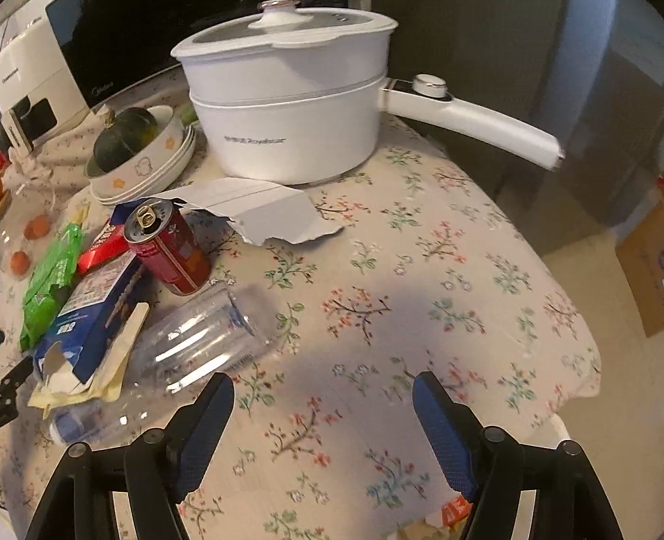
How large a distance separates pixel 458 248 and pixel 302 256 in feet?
0.505

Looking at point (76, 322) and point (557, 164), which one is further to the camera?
point (557, 164)

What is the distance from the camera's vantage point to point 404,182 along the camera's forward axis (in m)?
0.323

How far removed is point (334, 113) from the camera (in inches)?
9.63

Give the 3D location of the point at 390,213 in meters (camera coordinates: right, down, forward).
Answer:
(0.061, -0.060, 0.299)

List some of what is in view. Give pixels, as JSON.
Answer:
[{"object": "bottle", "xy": [199, 341]}]

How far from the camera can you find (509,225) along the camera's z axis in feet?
0.951

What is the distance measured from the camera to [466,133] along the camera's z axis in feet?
0.861

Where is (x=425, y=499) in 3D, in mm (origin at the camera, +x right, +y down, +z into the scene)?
(70, 163, 156)

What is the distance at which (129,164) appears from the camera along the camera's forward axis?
0.265 metres

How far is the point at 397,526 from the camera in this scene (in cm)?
14.6

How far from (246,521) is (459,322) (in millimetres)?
236

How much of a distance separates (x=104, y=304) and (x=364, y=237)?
0.238m

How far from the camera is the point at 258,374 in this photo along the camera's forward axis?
21.3cm

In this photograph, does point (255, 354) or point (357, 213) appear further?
point (357, 213)

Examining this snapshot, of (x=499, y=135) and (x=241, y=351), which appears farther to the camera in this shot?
(x=499, y=135)

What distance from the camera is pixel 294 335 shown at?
9.05 inches
